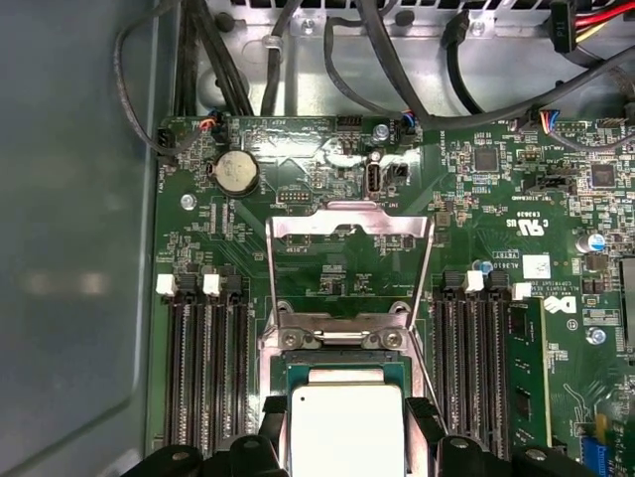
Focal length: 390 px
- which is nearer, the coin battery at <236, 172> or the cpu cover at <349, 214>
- the cpu cover
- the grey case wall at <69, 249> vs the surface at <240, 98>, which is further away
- the surface at <240, 98>
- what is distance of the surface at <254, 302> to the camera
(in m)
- 0.186 meters
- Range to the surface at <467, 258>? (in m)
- 0.188 meters
